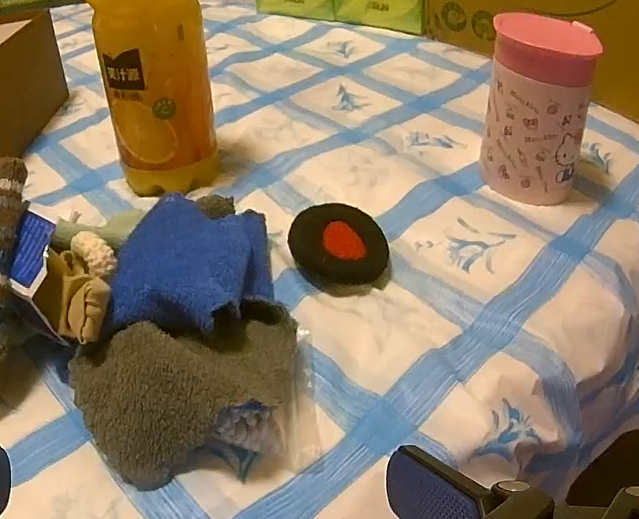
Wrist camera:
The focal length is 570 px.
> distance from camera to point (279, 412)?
29.5 cm
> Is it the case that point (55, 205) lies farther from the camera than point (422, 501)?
yes
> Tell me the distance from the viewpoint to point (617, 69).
58.1 cm
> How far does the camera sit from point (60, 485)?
27.1 cm
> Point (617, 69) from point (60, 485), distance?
66.6 cm
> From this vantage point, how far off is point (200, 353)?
28.7 cm
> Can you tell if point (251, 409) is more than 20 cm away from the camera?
yes
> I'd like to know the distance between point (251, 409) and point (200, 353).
4.4 cm
